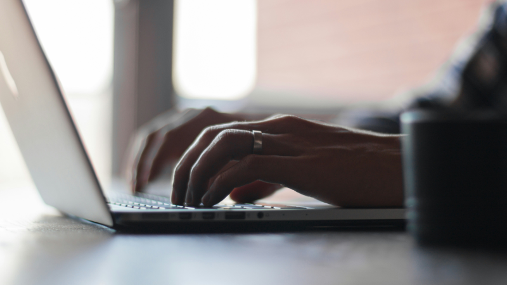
In terms of distance to the camera, which is greater: the spot at [488, 201] or the laptop keyboard at [166, 204]?
=> The laptop keyboard at [166, 204] is further.
Could you tell me how far apart the laptop keyboard at [166, 204] and the spot at [470, 165] really are?
=> Looks like 174 mm.
Which of the two, the spot at [449, 128] or the spot at [362, 169], is further from the camera?
=> The spot at [362, 169] is deeper.
Distance between the spot at [449, 128] and the spot at [488, 201] please
=> My estimate is 32 mm.
What's the depth of the spot at [470, 165] in this frame?
=> Maybe 192 mm.
